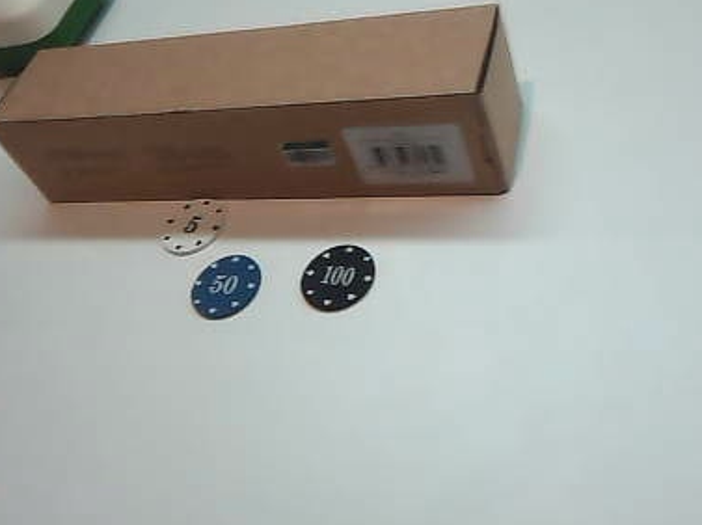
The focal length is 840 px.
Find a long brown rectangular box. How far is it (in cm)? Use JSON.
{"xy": [263, 103], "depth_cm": 41.3}
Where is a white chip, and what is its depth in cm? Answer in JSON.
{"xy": [192, 228], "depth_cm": 47.0}
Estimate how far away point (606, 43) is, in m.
0.463
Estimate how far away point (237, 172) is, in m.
0.457
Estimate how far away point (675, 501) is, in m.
0.303
